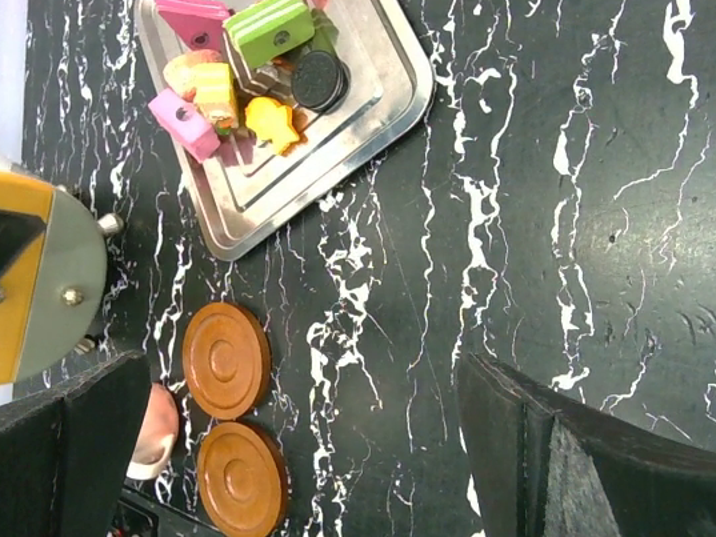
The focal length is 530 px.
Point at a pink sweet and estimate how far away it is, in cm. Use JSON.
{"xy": [174, 113], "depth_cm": 48.2}
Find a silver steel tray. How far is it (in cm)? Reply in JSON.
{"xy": [247, 189], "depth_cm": 48.5}
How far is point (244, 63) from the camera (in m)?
0.440
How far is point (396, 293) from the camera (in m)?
0.393
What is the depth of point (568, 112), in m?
0.322
